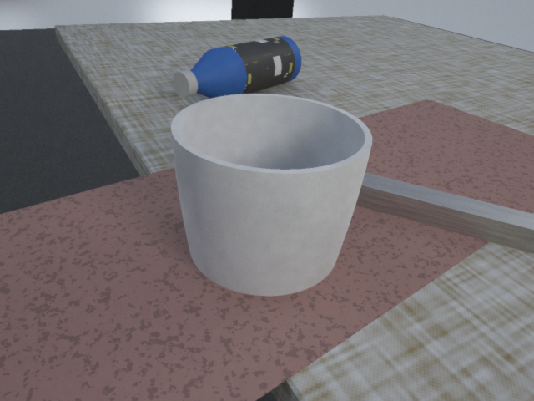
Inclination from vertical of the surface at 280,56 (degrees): 30
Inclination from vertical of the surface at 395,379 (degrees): 90
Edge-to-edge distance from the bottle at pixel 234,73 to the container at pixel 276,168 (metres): 0.20
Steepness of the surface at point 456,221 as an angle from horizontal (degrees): 90
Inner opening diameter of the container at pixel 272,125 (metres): 0.11
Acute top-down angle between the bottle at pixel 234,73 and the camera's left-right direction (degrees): 50
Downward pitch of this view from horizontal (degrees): 32
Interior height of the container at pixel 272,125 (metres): 0.09
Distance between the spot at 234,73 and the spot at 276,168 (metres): 0.23
